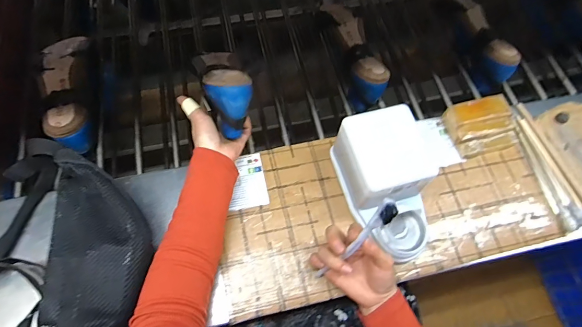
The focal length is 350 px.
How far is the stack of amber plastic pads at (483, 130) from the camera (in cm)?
56.0
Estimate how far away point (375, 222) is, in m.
0.407
